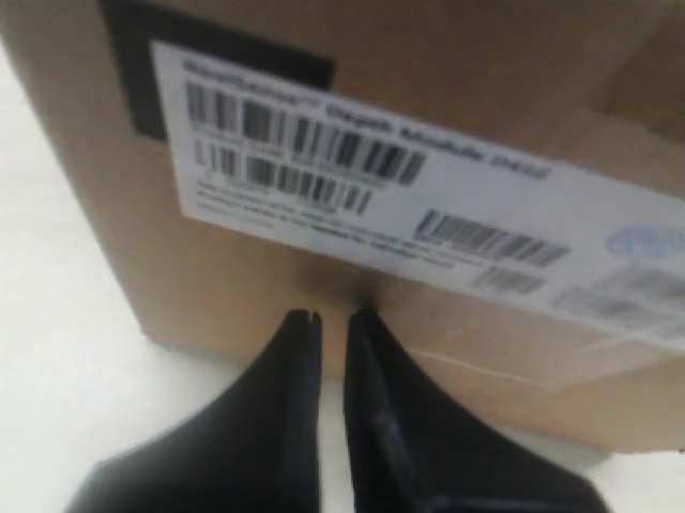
distance camera point 99,313
[A] 0.210 m
[B] 0.383 m

[A]

distance from camera to point 204,431?
[A] 0.136 m
[B] 0.016 m
[C] 0.032 m
[D] 0.066 m

[D]

how about point 116,323, is it farther than 0.09 m from the camera
[A] No
[B] Yes

[B]

Identify the one closer to the camera: point 17,347 or point 379,418.
[A] point 17,347
[B] point 379,418

[B]

